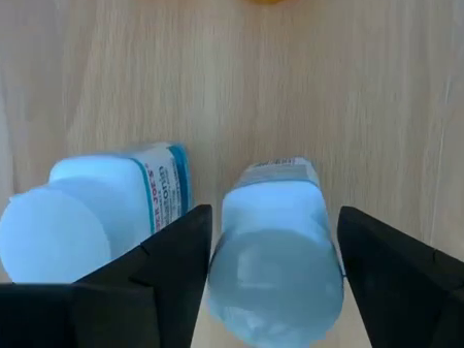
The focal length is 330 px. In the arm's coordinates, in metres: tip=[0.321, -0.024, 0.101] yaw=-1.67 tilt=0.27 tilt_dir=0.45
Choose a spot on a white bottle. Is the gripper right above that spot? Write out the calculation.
White bottle: pixel (116, 194)
Spot straight below the gripper: (277, 223)
Error right in the picture ≈ -0.053 m
Error up in the picture ≈ 0.009 m
Picture right, in the arm's axes = (cos(yaw), sin(yaw)) = (cos(-1.67), sin(-1.67)) = (-0.099, -0.995)
Picture up, in the arm's axes = (-sin(yaw), cos(yaw)) = (0.995, -0.099)
Move = error right × picture right + error up × picture up = -0.053 × (-0.099, -0.995) + 0.009 × (0.995, -0.099) = (0.014, 0.052) m
New position = tip + move = (0.321, -0.024) + (0.014, 0.052) = (0.335, 0.028) m
Length of the move = √(0.014² + 0.052²) = 0.054 m
Lined up (within 0.02 m)? 0.054 ≥ 0.02, so no
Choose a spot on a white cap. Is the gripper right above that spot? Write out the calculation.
White cap: pixel (54, 244)
Spot straight below the gripper: (277, 223)
Error right in the picture ≈ -0.065 m
Error up in the picture ≈ -0.002 m
Picture right, in the arm's axes = (cos(yaw), sin(yaw)) = (cos(-1.67), sin(-1.67)) = (-0.099, -0.995)
Picture up, in the arm's axes = (-sin(yaw), cos(yaw)) = (0.995, -0.099)
Move = error right × picture right + error up × picture up = -0.065 × (-0.099, -0.995) + (-0.002) × (0.995, -0.099) = (0.004, 0.065) m
New position = tip + move = (0.321, -0.024) + (0.004, 0.065) = (0.325, 0.041) m
Length of the move = √(0.004² + 0.065²) = 0.065 m
Lined up (within 0.02 m)? 0.065 ≥ 0.02, so no
